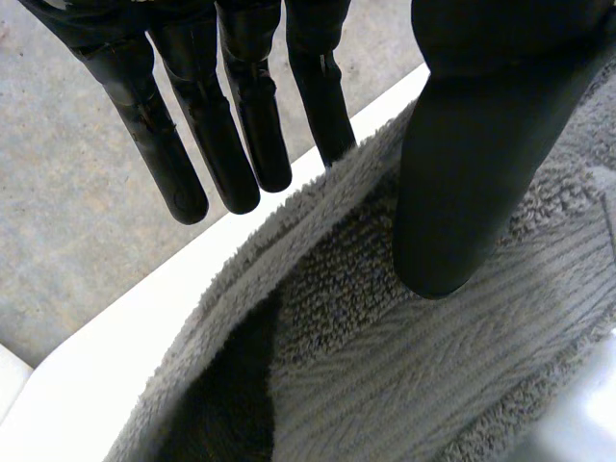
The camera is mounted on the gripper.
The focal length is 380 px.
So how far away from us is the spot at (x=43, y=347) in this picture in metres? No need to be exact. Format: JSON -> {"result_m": 0.63}
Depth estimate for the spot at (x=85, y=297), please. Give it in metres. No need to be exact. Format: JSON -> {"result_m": 0.64}
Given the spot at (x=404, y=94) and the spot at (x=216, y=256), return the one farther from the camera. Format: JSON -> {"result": "spot at (x=404, y=94)"}
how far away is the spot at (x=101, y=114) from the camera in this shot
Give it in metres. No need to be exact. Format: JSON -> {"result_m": 0.60}
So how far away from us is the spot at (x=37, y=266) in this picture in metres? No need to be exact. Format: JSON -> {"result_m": 0.61}
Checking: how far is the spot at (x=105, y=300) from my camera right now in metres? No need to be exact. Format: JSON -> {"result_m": 0.65}
